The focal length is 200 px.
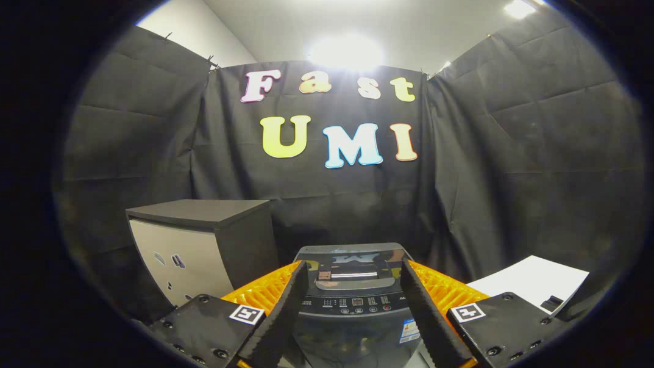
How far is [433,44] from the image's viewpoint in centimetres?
166.4

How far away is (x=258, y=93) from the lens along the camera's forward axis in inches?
46.83

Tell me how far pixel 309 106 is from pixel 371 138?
479 mm

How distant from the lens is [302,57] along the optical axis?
241.5 cm

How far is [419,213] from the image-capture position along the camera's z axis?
119.5 cm

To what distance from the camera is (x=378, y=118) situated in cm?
124.5

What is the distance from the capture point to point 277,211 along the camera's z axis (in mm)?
1142

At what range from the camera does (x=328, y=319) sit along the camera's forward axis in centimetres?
31.6

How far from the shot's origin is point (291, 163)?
118.9 centimetres

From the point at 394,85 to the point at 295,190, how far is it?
1156 mm

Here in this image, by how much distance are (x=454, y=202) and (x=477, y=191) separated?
0.582ft

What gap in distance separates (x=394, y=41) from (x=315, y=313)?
2.939 meters

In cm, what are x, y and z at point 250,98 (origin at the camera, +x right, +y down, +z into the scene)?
(-54.6, -65.7, 118.0)

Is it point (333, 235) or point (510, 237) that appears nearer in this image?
point (510, 237)

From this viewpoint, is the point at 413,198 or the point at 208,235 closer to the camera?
the point at 208,235

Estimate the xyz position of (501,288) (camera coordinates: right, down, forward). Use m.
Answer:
(0.517, 0.378, 0.345)

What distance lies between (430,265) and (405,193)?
0.600m

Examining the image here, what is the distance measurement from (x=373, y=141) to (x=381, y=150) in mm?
78

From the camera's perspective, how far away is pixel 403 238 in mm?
1166

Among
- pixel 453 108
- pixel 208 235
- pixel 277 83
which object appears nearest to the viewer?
pixel 208 235

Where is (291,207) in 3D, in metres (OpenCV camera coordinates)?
(-0.208, 0.157, 1.146)

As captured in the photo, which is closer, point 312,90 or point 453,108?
point 453,108

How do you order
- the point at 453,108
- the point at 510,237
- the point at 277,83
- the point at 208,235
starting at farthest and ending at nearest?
the point at 277,83 > the point at 453,108 > the point at 510,237 > the point at 208,235
